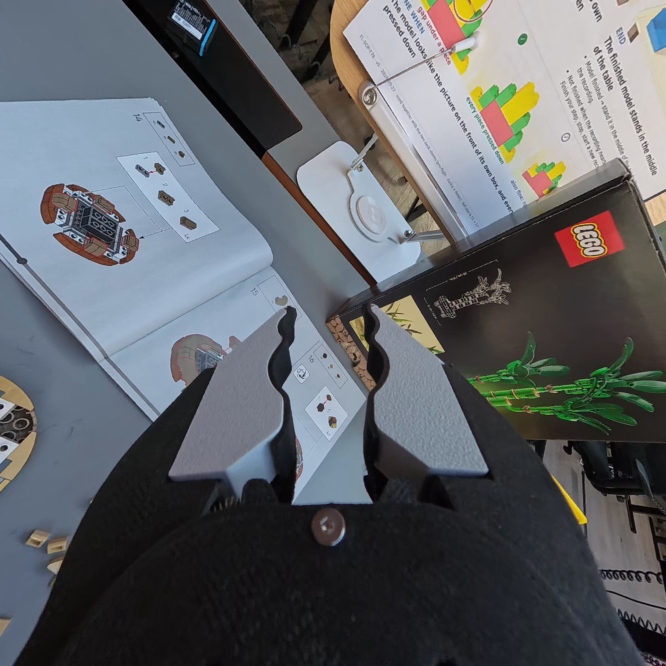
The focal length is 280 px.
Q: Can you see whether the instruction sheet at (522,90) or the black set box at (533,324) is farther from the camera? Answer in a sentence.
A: Of the instruction sheet at (522,90) and the black set box at (533,324), the more remote from the camera is the instruction sheet.
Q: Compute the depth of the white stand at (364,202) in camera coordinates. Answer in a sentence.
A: The image puts the white stand at (364,202) at a depth of 423 mm.
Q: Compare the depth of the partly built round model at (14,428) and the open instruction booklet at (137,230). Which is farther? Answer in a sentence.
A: Between the partly built round model at (14,428) and the open instruction booklet at (137,230), the more distant from the lens is the open instruction booklet.
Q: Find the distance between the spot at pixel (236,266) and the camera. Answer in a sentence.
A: The spot at pixel (236,266) is at a depth of 270 mm.
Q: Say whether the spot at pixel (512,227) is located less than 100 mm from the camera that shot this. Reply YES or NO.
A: NO.
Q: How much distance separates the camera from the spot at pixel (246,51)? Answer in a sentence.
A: The z-distance from the camera to the spot at pixel (246,51) is 365 mm.
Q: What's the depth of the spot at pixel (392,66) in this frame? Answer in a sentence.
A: As far as I can tell, the spot at pixel (392,66) is 241 mm from the camera.
